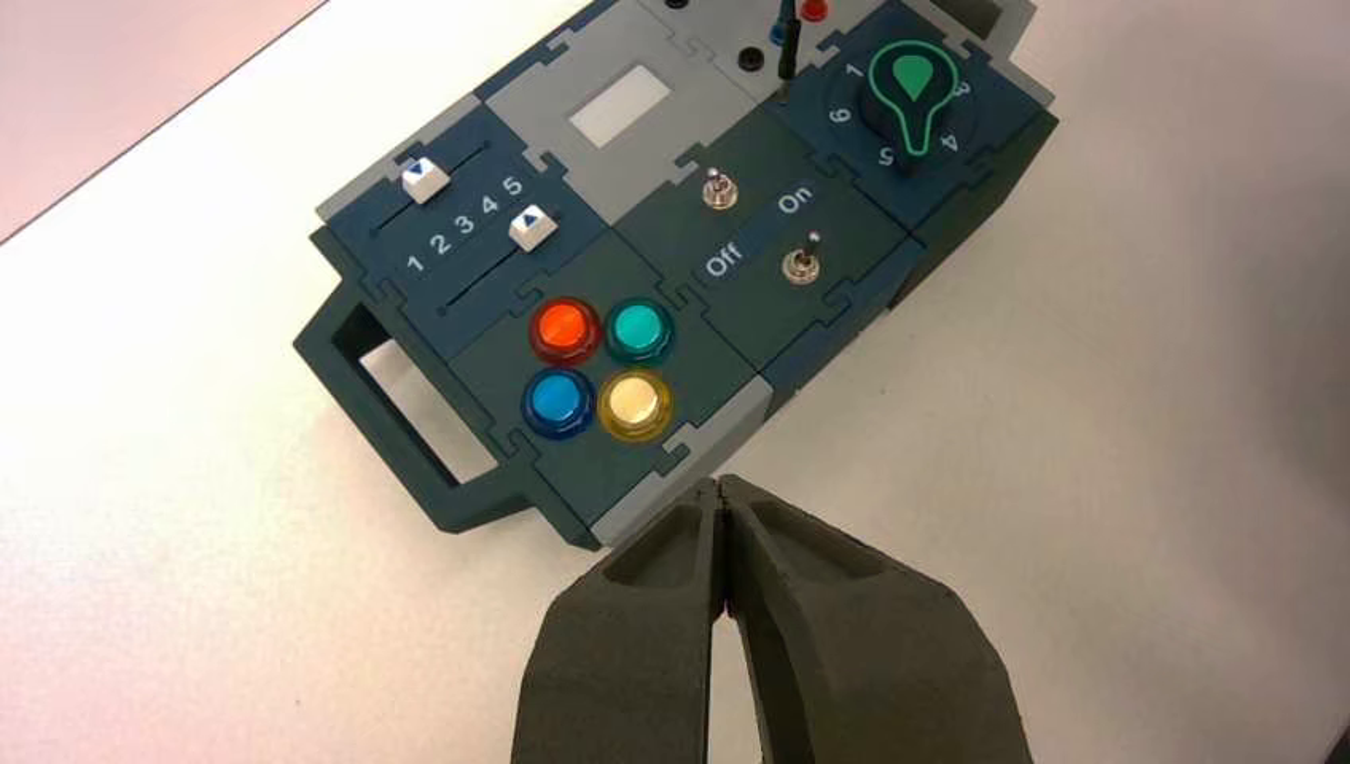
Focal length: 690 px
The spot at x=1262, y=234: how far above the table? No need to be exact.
Roughly 0 centimetres
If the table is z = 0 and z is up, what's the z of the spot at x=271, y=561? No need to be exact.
Roughly 0 centimetres
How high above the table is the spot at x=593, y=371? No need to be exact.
Roughly 9 centimetres
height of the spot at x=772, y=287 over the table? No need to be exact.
Roughly 9 centimetres
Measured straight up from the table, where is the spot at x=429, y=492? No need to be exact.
Roughly 8 centimetres
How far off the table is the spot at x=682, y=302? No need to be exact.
Roughly 9 centimetres
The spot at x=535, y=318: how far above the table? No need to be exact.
Roughly 9 centimetres
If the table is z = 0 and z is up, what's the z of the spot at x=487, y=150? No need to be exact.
Roughly 8 centimetres
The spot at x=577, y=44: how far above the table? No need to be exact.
Roughly 8 centimetres
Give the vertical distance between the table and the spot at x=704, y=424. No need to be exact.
Roughly 9 centimetres
